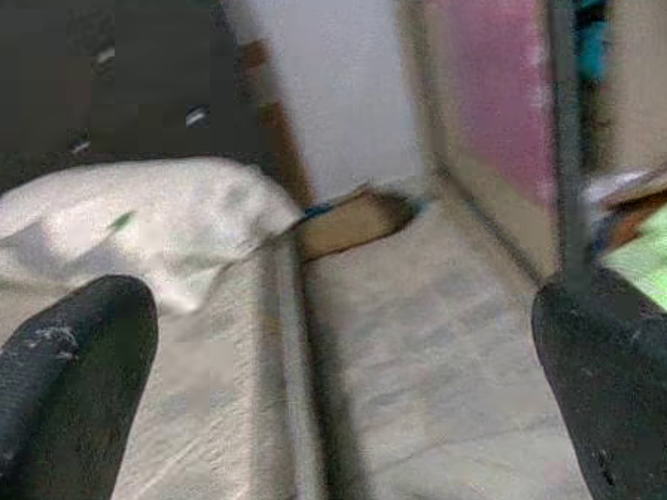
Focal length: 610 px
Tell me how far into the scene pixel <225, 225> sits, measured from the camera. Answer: 97.2 centimetres
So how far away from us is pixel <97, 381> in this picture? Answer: 7.5 centimetres
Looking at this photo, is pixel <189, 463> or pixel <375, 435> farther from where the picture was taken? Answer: pixel <375, 435>
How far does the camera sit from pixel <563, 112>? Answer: 102.6 centimetres
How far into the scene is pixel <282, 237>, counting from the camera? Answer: 107.2 centimetres
